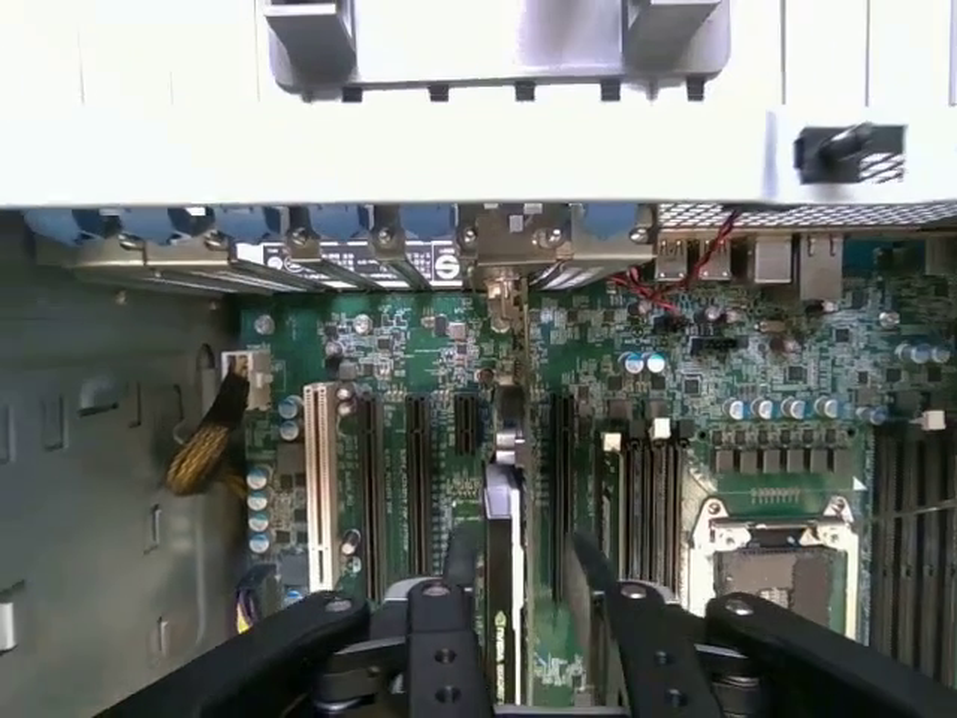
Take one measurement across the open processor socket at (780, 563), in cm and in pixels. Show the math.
Actual size ≈ 7.6 cm
Endpoints: (689, 560), (858, 567)
Size in pixels = √((858 - 689)² + (567 - 560)²) = 169 px
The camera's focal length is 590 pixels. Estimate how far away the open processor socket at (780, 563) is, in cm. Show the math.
Distance = focal length × actual size / size in pixels = 590 × 7.6 / 169 = 26.5 cm
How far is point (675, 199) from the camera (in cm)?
10.0
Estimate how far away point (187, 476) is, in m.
0.185
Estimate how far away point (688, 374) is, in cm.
25.3
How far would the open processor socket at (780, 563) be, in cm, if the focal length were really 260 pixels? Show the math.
Distance = focal length × actual size / size in pixels = 260 × 7.6 / 169 = 11.7 cm
